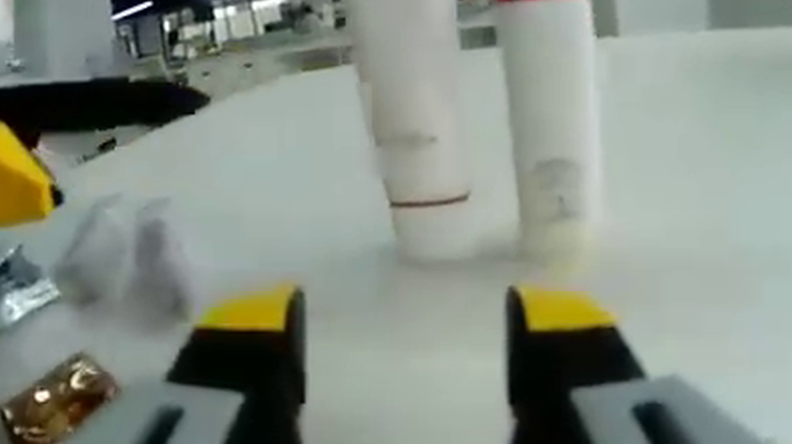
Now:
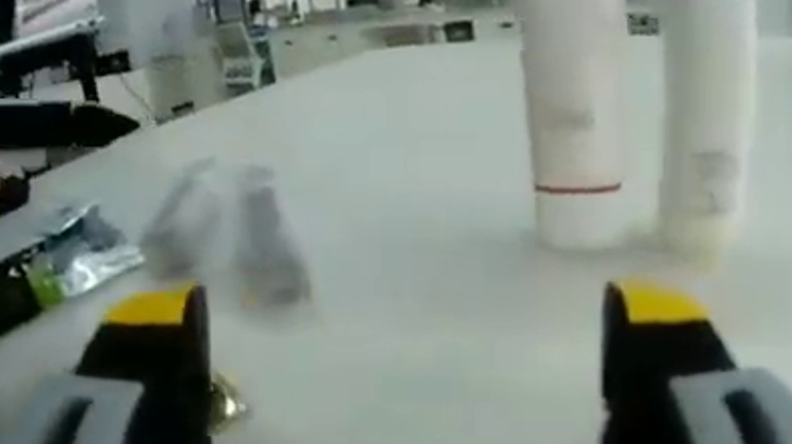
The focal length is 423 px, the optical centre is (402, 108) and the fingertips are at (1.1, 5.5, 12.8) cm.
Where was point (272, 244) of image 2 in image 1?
[159, 273]
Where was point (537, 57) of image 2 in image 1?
[374, 82]
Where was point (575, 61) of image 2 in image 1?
[410, 82]
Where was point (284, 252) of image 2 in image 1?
[171, 280]
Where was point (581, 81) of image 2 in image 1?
[418, 101]
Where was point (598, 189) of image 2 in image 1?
[445, 202]
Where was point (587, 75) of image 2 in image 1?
[424, 94]
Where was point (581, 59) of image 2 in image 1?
[416, 80]
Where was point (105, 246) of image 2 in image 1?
[27, 282]
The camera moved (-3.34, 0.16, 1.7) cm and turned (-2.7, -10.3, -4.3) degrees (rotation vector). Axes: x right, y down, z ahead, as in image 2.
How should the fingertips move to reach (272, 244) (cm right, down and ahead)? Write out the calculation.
In image 1: (159, 273)
Lens distortion: too large to triangulate
Depth by eye: about 16.7 cm
Right of the camera: about -5.5 cm
Down from the camera: about 5.8 cm
Offset = (right, down, depth) - fingertips = (-5.5, 5.8, 16.7) - (1.1, 5.5, 12.8) = (-6.6, 0.3, 3.9) cm
Between the fingers? no
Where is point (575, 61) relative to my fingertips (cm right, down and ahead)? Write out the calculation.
In image 1: (410, 82)
Lens distortion: too large to triangulate
Depth by eye: about 15.8 cm
Right of the camera: about 6.9 cm
Down from the camera: about -1.9 cm
Offset = (right, down, depth) - fingertips = (6.9, -1.9, 15.8) - (1.1, 5.5, 12.8) = (5.8, -7.4, 3.0) cm
Between the fingers? no
